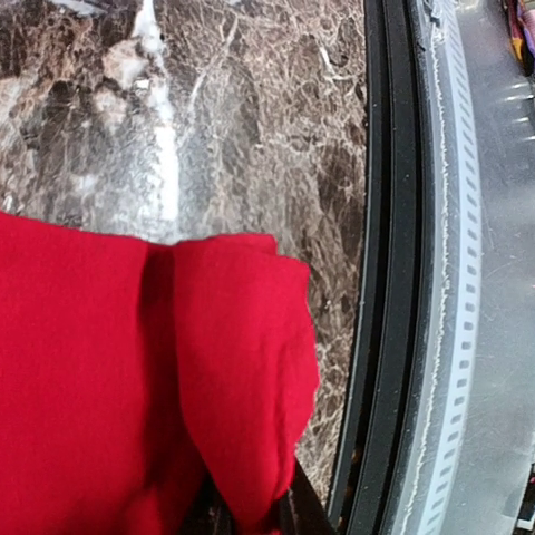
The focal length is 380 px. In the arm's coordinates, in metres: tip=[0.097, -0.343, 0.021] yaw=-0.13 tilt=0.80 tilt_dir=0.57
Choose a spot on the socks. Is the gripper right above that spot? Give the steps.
Socks: at (44, 380)
Where the gripper would land: (230, 455)
Gap right in the picture ≈ -0.049 m
Gap up in the picture ≈ 0.029 m
Picture right, in the arm's axes = (cos(yaw), sin(yaw)) = (cos(-0.13), sin(-0.13)) = (0.992, -0.130)
Picture up, in the arm's axes = (-sin(yaw), cos(yaw)) = (0.130, 0.992)
Move = gap right × picture right + gap up × picture up = -0.049 × (0.992, -0.130) + 0.029 × (0.130, 0.992) = (-0.045, 0.035) m
Target = tip + move = (0.097, -0.343) + (-0.045, 0.035) = (0.052, -0.308) m
Distance to move = √((-0.045)² + 0.035²) = 0.057 m
Lined up (within 0.02 m)? 0.057 ≥ 0.02, so no
